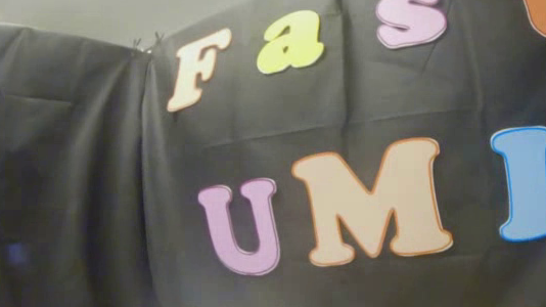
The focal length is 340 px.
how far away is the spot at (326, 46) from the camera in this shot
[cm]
Close to 89.0 centimeters.
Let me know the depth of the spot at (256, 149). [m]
The depth is 0.948 meters.
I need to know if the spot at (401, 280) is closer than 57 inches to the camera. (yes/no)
Yes.
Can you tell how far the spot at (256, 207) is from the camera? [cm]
Its depth is about 92.2 centimeters.
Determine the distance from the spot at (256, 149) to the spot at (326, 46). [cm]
I'd say 38.1 centimeters.
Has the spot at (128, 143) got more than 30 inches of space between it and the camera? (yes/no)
Yes.
